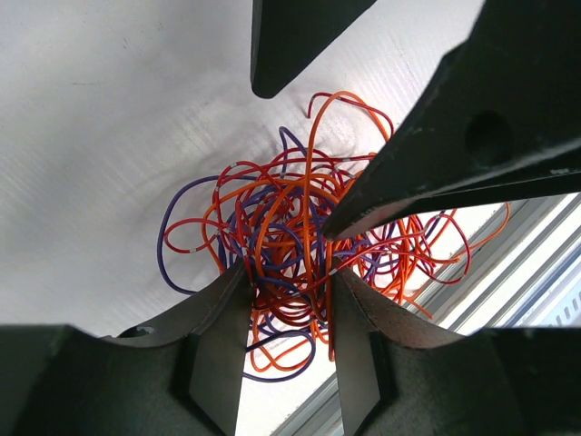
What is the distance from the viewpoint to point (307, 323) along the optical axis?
0.143 meters

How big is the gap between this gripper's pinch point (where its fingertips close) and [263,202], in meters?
0.030

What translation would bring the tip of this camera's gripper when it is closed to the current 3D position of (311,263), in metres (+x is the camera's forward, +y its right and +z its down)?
(-0.017, 0.014, -0.004)

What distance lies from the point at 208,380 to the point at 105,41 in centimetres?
13.3

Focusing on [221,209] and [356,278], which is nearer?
[356,278]

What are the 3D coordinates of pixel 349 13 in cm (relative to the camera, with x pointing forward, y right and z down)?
(10.7, 2.2, -6.7)

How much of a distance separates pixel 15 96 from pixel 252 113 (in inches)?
3.60

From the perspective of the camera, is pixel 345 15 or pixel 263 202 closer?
pixel 345 15

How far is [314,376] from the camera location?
22.7cm

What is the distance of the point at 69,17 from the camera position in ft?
0.429

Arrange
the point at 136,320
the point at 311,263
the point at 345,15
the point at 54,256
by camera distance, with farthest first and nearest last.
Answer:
1. the point at 136,320
2. the point at 54,256
3. the point at 311,263
4. the point at 345,15

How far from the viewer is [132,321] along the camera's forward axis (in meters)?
0.175

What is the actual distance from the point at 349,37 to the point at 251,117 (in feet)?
0.205

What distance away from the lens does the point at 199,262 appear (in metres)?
0.177

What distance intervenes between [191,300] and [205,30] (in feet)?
0.376

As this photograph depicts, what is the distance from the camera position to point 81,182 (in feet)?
0.487

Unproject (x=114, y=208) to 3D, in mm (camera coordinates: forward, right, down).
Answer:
(156, -72, -9)

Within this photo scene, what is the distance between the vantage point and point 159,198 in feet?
0.528

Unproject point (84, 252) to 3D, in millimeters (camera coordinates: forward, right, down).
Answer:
(158, -86, 11)

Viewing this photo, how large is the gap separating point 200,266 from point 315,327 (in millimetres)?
66

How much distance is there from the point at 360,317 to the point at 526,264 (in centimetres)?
25.8

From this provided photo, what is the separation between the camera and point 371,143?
18.9cm

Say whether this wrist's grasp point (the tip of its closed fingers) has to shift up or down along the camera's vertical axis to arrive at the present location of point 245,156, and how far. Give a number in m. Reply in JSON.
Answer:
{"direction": "up", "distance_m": 0.051}

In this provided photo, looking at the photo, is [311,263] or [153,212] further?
[153,212]

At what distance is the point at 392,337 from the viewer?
0.066m

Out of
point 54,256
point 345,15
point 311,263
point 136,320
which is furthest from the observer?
point 136,320

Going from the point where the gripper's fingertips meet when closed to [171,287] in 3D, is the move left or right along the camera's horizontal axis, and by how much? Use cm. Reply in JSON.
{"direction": "left", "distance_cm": 5.2}
